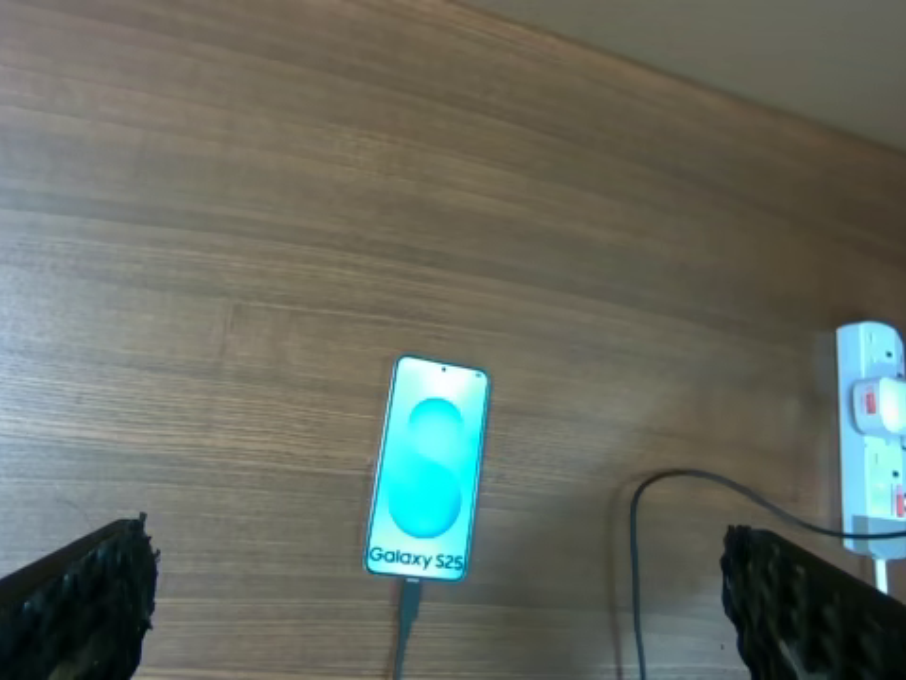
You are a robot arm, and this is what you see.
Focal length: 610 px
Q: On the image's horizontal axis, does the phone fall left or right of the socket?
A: left
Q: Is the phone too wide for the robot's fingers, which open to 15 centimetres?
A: no
